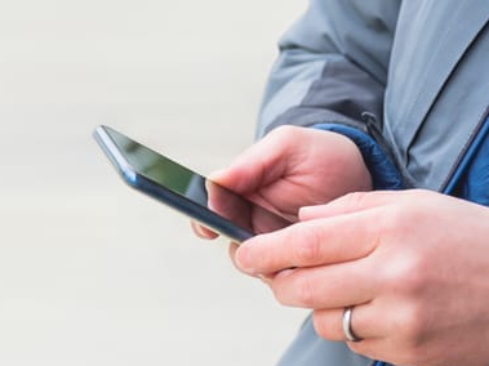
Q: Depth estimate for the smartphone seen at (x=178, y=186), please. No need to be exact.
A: 86 cm
